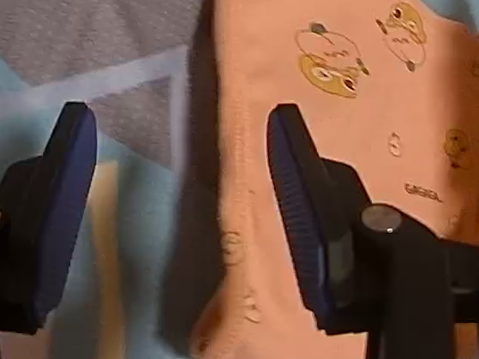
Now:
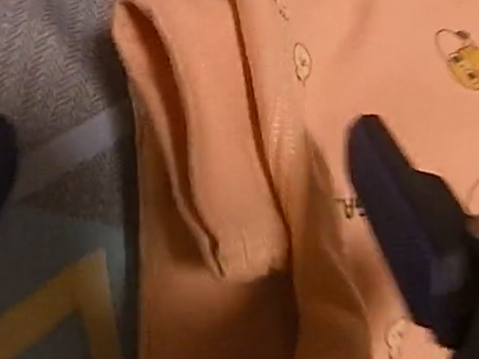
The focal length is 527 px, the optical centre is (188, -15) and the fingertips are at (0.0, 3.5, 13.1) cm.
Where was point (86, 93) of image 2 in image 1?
[127, 43]
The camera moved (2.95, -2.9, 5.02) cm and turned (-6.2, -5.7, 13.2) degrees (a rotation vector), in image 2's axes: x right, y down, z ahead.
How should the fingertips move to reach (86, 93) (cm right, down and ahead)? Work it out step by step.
Match in image 1: (127, 43)
Lens distortion: small
Without the rotation = (127, 43) rotated by (6.2, 5.7, -13.2) degrees = (188, -8)
Disparity in x = 188 - 86 = 102 px
Pixels from centre = 188 - 188 = 0 px
Depth = (focal length × move right - pixels from centre × move ahead) / disparity = (527 × 2.95 - 0 × 5.02) / 102 = (1554.65 - 0) / 102 = 1554.65 / 102 = 15.2 cm
Right of the camera = (x - centre x) × depth / focal length = (86 - 188) × 15.2 / 527 = -2.9 cm
Down from the camera = (y - centre y) × depth / focal length = (93 - (-15)) × 15.2 / 527 = 3.1 cm
From the fingertips = (right, down, depth) - fingertips = (-2.9, 3.1, 15.2) - (0.0, 3.5, 13.1) = (-2.9, -0.4, 2.1) cm
Between the fingers? no
